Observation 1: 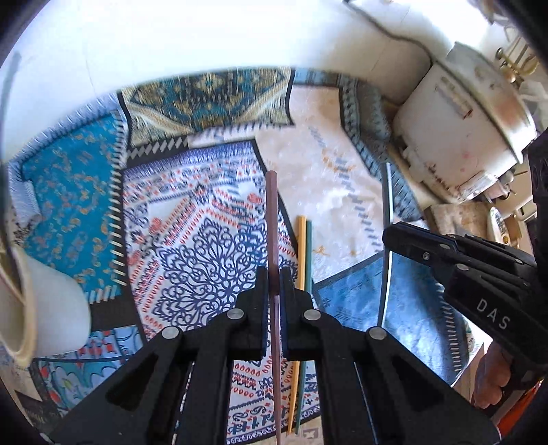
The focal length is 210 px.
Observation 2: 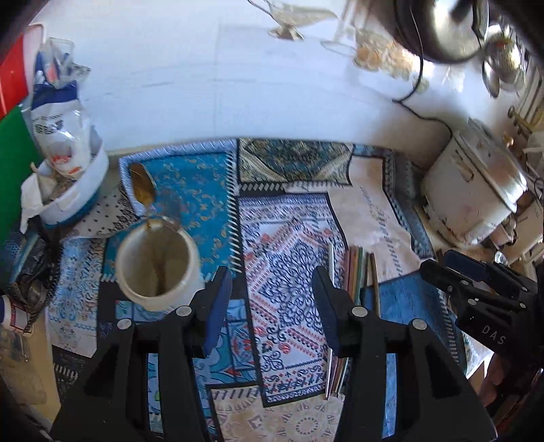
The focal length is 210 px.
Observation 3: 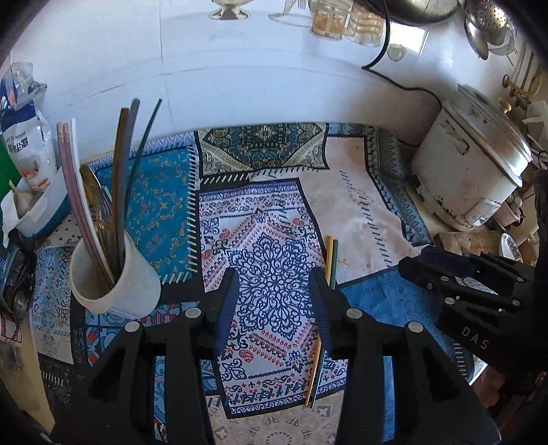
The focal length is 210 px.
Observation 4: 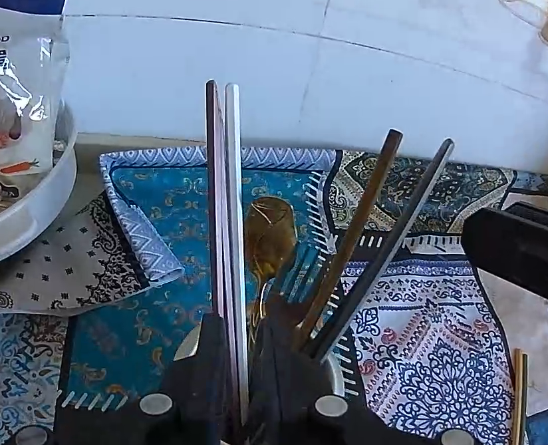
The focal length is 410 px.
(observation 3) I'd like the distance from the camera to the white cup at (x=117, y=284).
Roughly 14.1cm
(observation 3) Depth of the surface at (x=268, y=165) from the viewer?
Roughly 37.2cm
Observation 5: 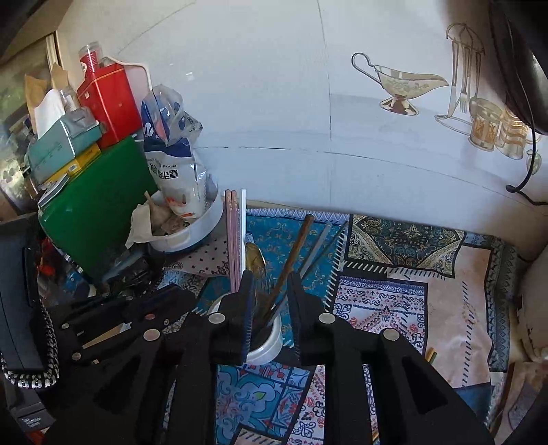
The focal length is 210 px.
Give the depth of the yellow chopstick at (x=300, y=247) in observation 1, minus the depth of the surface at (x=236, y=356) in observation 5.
14.3cm
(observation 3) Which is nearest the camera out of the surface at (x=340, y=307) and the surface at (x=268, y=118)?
The surface at (x=340, y=307)
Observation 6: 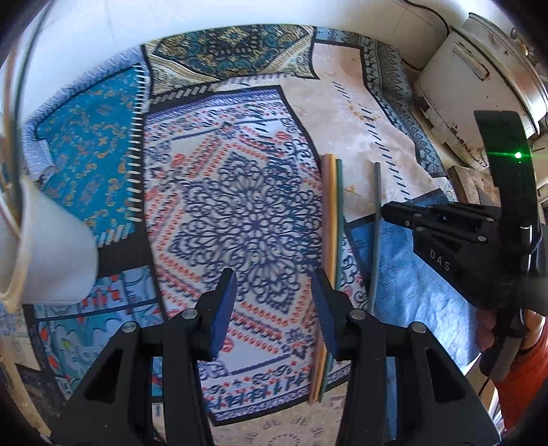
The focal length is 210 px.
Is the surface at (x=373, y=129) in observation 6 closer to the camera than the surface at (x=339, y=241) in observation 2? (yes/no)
Yes
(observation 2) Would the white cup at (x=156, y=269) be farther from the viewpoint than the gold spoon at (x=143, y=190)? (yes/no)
Yes
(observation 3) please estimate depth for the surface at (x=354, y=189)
Roughly 37.3cm
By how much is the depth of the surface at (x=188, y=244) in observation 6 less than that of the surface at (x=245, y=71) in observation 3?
10.2cm
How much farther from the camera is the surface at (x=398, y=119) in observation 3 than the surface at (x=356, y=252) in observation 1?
14.3cm
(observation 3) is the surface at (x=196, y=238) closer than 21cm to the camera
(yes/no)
No
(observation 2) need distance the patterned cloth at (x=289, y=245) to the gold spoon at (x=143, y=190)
Roughly 22.1cm
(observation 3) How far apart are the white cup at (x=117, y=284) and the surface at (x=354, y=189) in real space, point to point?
Roughly 38.7cm
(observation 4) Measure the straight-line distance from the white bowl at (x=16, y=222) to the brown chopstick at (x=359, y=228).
Roughly 21.0cm
